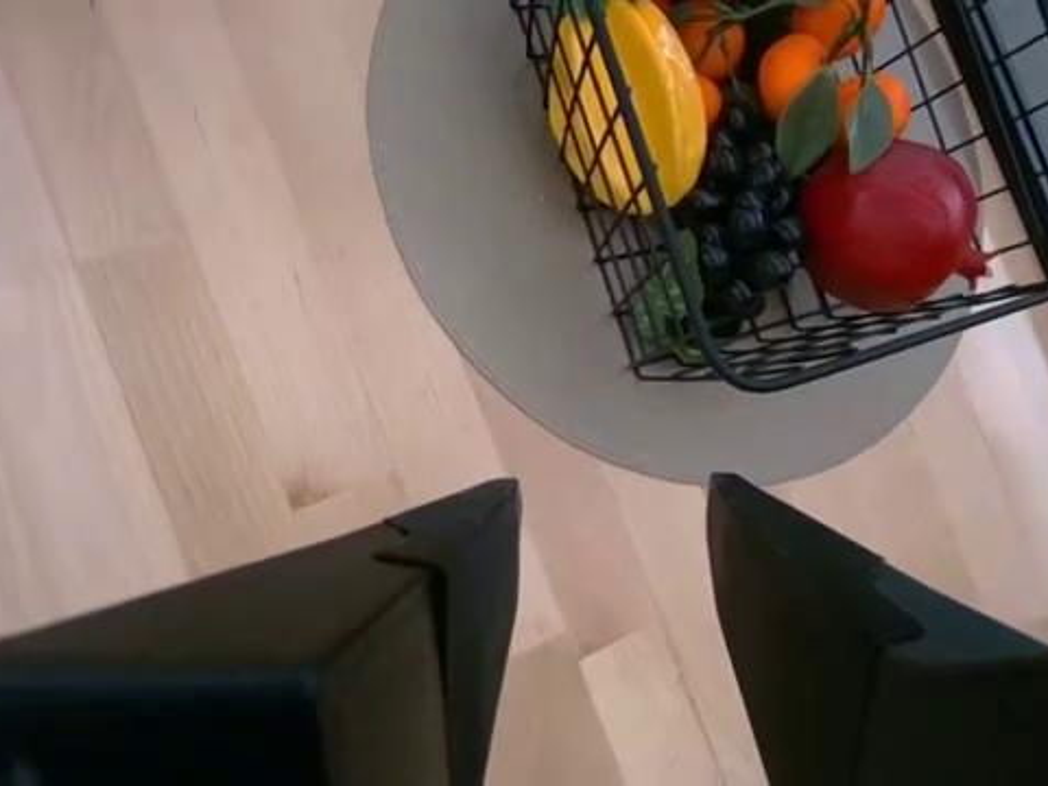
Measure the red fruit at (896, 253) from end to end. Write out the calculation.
True size ≈ 7.0 cm
Opposite edges: (875, 163), (909, 306)
Apparent size = √((909 − 875)² + (306 − 163)²) = 147 px
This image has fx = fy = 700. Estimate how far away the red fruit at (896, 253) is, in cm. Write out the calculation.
Depth = focal length × true size ÷ apparent size = 700 × 7.0 ÷ 147 = 33.3 cm
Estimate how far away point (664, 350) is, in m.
0.357
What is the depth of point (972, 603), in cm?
40.6
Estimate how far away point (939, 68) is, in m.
0.442
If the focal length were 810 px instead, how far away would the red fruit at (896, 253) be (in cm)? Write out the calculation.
Depth = focal length × true size ÷ apparent size = 810 × 7.0 ÷ 147 = 38.6 cm
